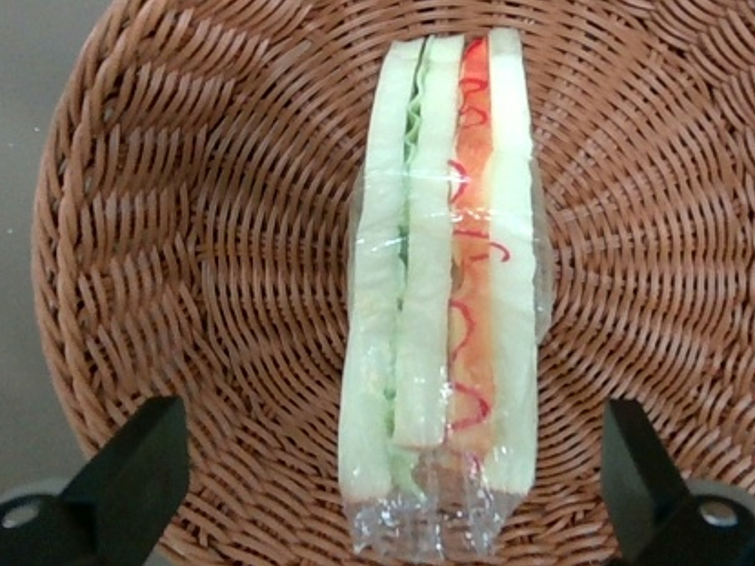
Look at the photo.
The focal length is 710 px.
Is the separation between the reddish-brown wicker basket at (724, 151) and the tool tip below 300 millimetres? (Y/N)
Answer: Y
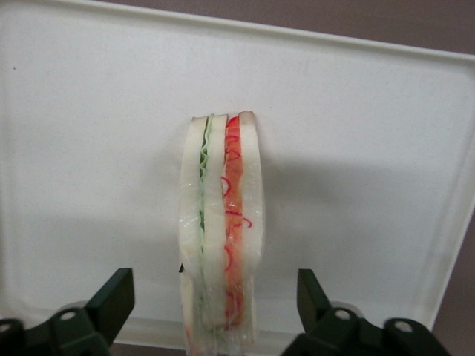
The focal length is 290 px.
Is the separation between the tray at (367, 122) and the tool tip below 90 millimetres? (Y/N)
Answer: N
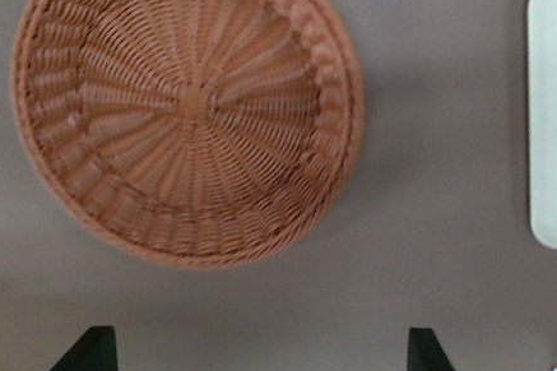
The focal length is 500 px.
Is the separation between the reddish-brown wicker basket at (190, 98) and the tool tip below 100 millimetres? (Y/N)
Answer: N
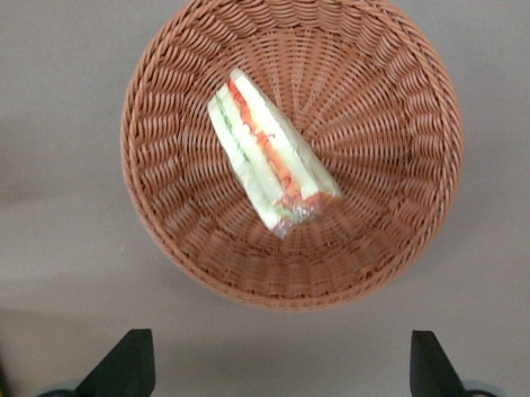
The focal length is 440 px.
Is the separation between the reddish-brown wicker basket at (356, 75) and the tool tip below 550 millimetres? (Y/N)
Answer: Y
